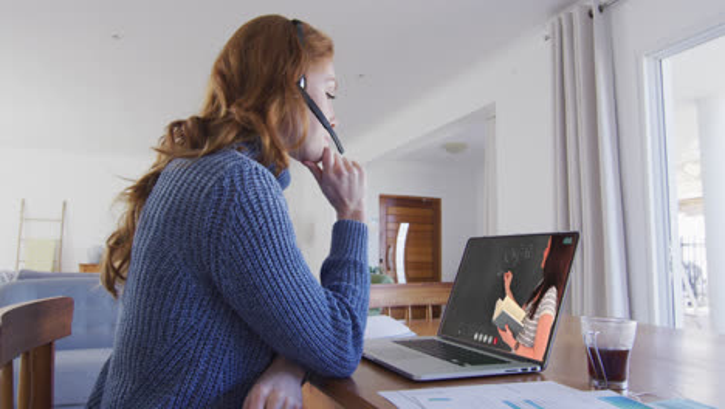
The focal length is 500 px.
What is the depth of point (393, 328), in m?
1.10
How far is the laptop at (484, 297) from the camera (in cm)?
83.2
